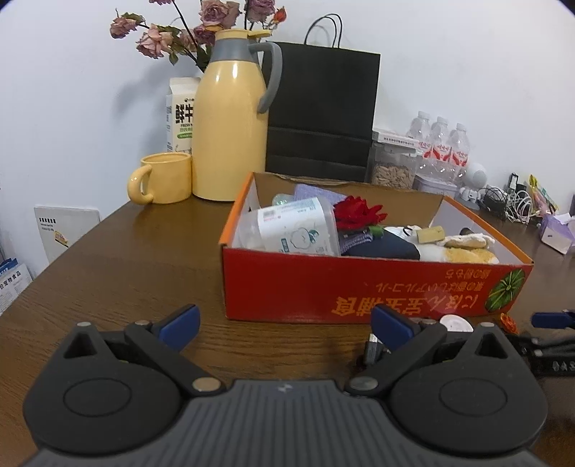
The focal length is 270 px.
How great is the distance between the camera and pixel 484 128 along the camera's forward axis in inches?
23.20

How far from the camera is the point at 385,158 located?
54.5cm

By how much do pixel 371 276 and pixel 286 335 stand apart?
0.270 ft

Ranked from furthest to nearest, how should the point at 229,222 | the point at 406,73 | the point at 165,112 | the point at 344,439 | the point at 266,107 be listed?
the point at 165,112, the point at 406,73, the point at 266,107, the point at 229,222, the point at 344,439

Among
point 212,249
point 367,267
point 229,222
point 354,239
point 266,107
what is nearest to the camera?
point 367,267

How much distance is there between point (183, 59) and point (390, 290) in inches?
28.41

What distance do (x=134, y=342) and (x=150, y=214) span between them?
36.8 centimetres

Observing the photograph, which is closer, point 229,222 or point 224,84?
point 229,222

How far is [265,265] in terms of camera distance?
186 mm

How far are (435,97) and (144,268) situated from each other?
76.4cm

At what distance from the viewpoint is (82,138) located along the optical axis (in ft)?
2.106

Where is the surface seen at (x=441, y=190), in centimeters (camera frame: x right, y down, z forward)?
(37.1, -11.7, 55.6)

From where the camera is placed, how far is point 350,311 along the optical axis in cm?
21.0

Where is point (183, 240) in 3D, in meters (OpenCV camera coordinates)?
(-0.133, 0.000, 0.329)

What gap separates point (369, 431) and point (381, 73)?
73.1cm

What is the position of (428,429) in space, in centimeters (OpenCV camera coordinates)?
(3.0, 3.9, 3.9)

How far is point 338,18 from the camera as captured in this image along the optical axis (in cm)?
49.4

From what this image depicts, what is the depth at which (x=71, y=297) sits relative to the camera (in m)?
0.204

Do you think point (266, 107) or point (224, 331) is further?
point (266, 107)

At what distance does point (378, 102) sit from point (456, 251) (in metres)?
0.514

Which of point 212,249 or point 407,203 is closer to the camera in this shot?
point 212,249

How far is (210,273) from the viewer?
0.900 ft

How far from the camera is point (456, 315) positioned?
21.8 centimetres
